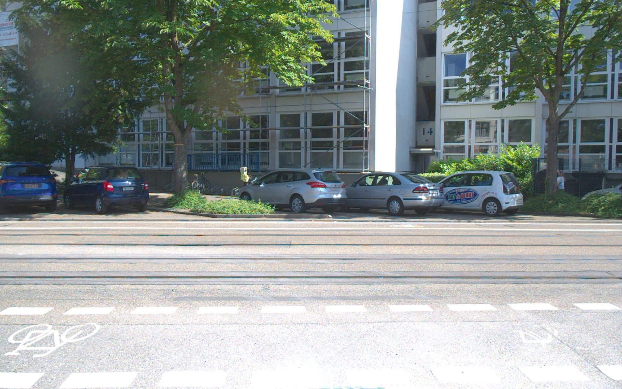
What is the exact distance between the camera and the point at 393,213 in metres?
17.2

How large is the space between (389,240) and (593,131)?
28.2m

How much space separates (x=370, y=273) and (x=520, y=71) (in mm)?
16537

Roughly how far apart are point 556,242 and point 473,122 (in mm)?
20442

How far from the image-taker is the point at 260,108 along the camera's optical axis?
26993mm

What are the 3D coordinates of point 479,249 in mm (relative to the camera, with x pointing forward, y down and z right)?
(9704, 1032, 3030)

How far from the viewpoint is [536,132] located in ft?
94.3

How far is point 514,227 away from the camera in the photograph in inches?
546

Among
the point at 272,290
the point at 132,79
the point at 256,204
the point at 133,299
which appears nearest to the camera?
the point at 133,299

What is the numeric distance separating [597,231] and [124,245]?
11.0m

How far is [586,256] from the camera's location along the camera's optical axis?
908cm

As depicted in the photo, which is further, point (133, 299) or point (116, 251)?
point (116, 251)

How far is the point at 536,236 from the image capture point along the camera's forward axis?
460 inches

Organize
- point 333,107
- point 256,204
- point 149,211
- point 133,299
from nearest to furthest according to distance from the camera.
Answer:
point 133,299 < point 256,204 < point 149,211 < point 333,107

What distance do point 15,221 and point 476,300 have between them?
1428 centimetres

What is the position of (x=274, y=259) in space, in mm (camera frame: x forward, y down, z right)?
(8642, 1075, -693)

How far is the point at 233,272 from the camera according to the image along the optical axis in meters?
7.60

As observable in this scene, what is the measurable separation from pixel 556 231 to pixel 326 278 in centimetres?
800

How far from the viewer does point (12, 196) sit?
1612 cm

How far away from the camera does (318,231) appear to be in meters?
12.5

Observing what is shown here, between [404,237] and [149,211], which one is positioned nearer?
[404,237]

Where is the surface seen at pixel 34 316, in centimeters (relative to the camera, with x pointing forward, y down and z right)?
(553, 126, -298)

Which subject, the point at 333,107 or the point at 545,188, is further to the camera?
the point at 333,107
